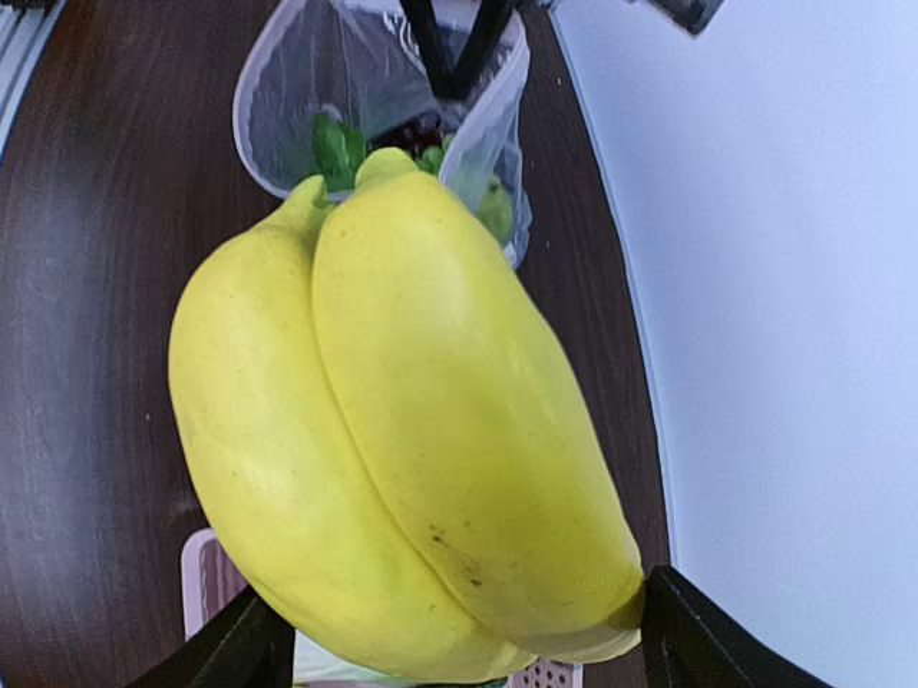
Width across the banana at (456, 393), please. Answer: Approximately 3.4cm
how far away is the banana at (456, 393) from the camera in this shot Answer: Approximately 6.3cm
